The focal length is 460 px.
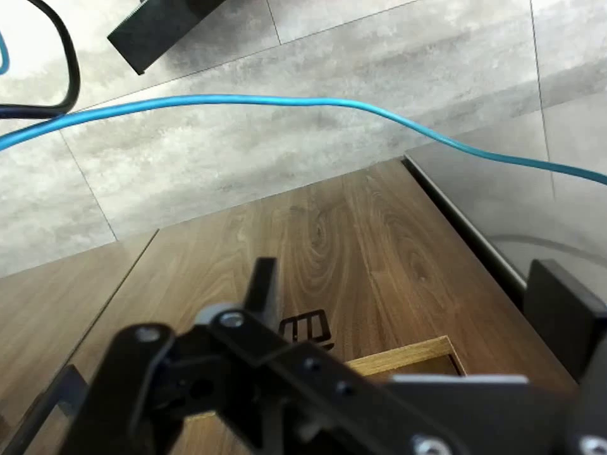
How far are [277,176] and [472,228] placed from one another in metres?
0.515

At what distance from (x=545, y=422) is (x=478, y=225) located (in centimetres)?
44.2

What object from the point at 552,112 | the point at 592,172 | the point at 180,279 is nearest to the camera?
the point at 592,172

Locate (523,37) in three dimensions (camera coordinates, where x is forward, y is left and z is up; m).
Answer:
(0.832, -0.399, 0.344)

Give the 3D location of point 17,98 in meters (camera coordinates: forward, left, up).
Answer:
(0.888, 0.537, 0.242)

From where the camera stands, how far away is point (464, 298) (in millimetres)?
414

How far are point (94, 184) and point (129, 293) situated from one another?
397mm

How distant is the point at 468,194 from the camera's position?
576 mm

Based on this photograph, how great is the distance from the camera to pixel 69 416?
0.431 meters

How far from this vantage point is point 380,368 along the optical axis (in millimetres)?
377

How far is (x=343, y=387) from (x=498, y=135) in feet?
2.588

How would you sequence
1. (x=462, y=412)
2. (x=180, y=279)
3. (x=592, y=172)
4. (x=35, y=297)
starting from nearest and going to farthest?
1. (x=462, y=412)
2. (x=592, y=172)
3. (x=180, y=279)
4. (x=35, y=297)

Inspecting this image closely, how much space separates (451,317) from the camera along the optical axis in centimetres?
39.7

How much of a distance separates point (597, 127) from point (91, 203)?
926 mm

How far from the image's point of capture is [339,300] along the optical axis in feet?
1.548

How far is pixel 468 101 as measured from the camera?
881 mm

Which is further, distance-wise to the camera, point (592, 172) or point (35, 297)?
point (35, 297)

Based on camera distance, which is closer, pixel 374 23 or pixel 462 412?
pixel 462 412

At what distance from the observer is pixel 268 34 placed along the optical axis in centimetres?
84.0

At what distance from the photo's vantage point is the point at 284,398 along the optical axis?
92 millimetres

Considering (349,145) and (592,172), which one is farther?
(349,145)

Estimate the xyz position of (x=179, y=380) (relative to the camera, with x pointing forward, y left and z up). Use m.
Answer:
(0.110, 0.029, -0.036)

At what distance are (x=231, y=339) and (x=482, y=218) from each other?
457mm
